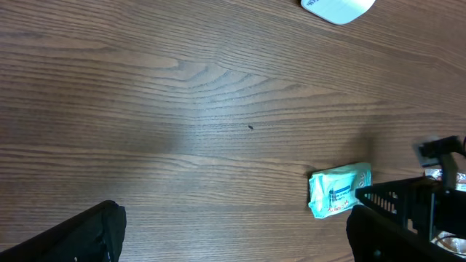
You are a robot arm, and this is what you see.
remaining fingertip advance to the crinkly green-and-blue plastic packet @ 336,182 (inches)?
9.4 inches
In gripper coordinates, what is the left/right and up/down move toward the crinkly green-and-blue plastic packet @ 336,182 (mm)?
Right 167 millimetres / down 172 millimetres
